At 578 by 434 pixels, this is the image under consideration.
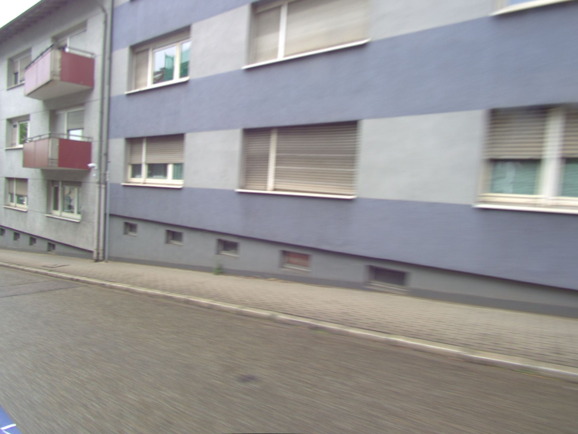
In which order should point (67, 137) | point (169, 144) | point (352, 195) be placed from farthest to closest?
point (67, 137), point (169, 144), point (352, 195)

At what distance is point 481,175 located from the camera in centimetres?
569

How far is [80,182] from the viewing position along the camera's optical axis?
41.1 feet

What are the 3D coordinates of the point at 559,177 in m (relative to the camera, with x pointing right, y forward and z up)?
(3.78, 5.33, 0.54)

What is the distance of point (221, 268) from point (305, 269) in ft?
7.71

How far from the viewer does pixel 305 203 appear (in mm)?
7421

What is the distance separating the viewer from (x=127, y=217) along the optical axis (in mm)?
10954

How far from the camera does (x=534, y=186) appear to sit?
558cm

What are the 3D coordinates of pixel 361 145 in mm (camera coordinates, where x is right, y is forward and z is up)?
(1324, 6777, 1282)

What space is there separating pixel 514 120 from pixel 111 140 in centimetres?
1110

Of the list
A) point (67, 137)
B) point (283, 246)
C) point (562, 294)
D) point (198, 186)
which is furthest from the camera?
point (67, 137)

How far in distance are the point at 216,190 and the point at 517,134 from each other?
612cm

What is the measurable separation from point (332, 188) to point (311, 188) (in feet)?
1.63

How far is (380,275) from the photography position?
7072mm

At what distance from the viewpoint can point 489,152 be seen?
18.9ft

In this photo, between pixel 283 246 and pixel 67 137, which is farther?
pixel 67 137

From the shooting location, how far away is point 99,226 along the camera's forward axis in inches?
461

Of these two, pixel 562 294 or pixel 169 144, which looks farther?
pixel 169 144

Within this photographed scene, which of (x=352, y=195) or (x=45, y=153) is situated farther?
(x=45, y=153)

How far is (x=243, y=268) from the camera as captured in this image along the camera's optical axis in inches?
333

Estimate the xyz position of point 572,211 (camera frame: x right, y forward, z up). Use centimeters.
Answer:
(379, 511, 7)

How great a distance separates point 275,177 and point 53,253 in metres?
11.5

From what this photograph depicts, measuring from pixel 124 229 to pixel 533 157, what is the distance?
35.1ft
